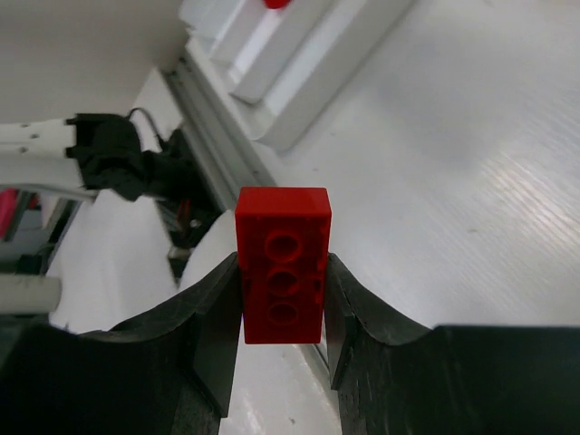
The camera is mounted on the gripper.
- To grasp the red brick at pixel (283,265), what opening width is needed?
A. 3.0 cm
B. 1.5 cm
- A. 3.0 cm
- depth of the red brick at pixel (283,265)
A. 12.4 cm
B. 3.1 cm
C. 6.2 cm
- A. 12.4 cm
